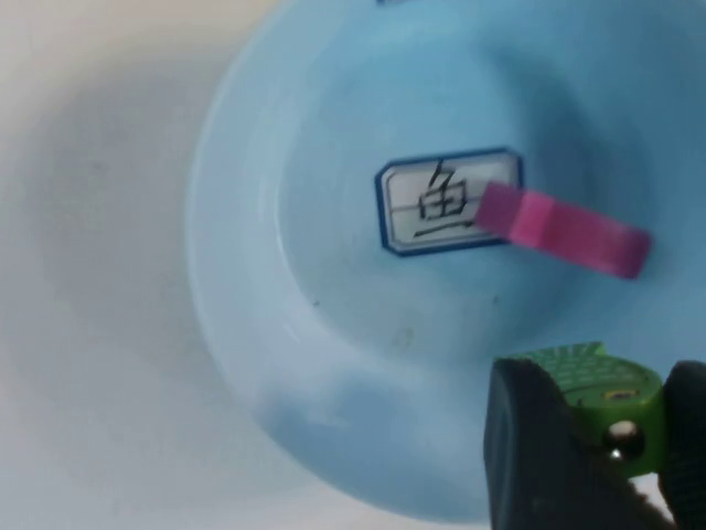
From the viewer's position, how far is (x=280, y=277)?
0.171m

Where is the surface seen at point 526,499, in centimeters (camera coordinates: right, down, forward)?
(1.8, 2.4, 7.0)

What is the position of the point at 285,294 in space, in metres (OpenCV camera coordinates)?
(-0.018, 0.006, 0.171)

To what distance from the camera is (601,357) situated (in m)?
0.131

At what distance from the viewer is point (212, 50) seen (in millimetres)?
166

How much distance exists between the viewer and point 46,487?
18.2 cm

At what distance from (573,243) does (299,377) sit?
0.073 metres

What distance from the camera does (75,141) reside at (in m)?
0.167

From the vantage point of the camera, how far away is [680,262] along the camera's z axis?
161mm

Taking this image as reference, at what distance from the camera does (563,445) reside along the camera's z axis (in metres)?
0.084

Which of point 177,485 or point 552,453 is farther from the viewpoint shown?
point 177,485

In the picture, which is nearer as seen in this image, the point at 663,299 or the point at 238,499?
the point at 663,299

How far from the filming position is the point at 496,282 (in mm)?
179

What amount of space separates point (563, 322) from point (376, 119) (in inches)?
2.87

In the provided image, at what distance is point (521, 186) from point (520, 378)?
83 mm

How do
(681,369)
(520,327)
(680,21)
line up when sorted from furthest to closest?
1. (520,327)
2. (680,21)
3. (681,369)

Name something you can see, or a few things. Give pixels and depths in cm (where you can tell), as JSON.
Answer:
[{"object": "light blue bowl", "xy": [253, 363]}, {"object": "pink block", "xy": [564, 230], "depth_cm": 15.4}]

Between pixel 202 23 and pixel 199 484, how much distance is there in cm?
12.1
